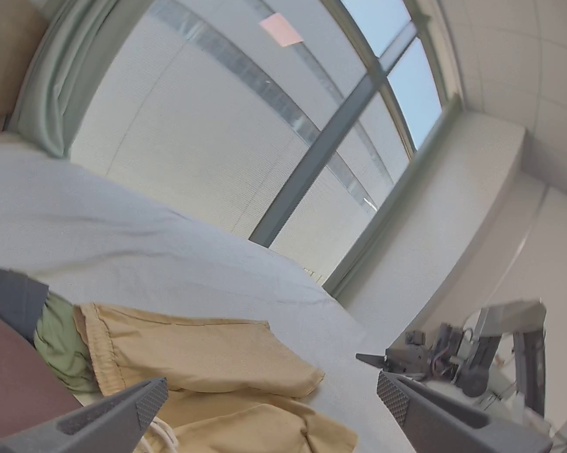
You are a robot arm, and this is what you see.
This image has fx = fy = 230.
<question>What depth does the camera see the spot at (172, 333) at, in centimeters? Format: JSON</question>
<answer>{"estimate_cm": 34}</answer>
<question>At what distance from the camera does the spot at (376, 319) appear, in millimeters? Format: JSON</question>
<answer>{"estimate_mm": 1883}</answer>
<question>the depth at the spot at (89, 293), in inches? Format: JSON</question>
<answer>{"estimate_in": 11}</answer>
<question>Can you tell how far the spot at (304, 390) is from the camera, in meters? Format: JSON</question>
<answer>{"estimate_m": 0.37}</answer>
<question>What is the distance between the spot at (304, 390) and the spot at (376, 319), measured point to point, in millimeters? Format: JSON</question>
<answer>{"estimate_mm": 1792}</answer>
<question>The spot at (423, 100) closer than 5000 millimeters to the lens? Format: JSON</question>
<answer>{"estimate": true}</answer>
